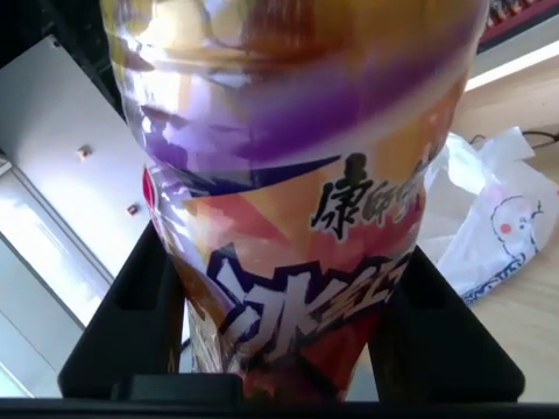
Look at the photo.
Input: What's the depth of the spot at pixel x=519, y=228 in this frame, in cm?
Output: Roughly 43.8 centimetres.
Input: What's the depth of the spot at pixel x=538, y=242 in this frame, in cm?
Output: Roughly 44.3 centimetres.
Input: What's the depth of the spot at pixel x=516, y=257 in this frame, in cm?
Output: Roughly 43.5 centimetres.
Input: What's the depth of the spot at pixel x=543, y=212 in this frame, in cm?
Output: Roughly 46.3 centimetres.
